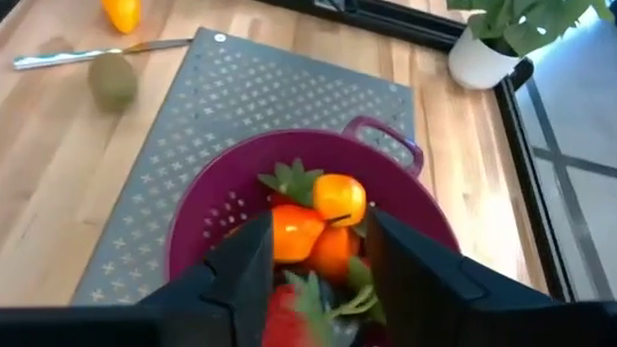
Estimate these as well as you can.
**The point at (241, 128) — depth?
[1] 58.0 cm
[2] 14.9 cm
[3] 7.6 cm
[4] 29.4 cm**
[4]

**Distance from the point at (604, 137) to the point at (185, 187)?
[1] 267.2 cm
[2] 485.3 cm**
[1]

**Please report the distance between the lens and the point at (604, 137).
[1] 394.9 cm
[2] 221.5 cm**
[2]

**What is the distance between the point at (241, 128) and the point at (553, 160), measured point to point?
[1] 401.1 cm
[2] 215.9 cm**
[2]

